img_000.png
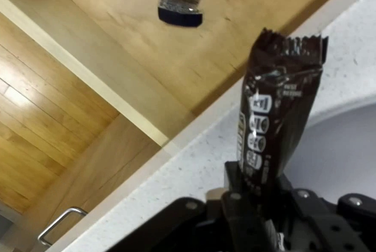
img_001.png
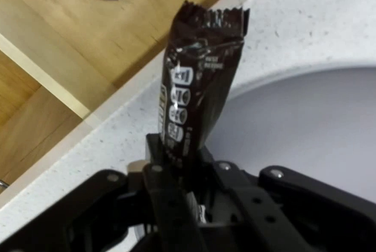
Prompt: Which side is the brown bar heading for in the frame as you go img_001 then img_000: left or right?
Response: right

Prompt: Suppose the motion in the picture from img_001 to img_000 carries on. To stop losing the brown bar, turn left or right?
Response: right

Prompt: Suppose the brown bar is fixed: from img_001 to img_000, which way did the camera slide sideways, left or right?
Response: left

